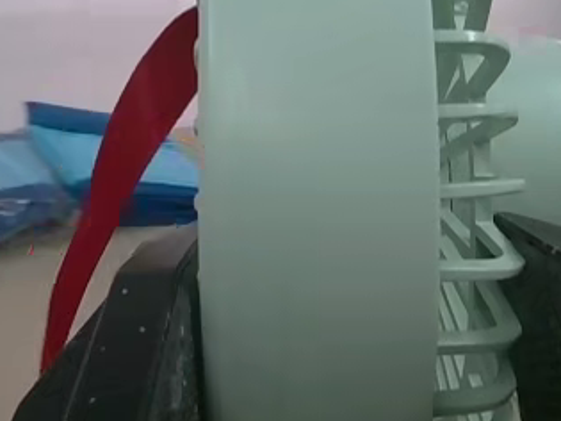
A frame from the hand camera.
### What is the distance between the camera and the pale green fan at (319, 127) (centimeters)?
7.1

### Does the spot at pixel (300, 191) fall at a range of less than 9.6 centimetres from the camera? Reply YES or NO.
YES.

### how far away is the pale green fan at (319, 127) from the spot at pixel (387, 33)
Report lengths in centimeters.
1.3

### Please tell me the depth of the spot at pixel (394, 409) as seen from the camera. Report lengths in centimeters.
7.2

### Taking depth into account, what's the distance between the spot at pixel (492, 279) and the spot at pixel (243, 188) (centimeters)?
3.3

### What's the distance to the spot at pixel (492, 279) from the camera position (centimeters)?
8.2

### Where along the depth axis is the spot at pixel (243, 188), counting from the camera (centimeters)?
7.0

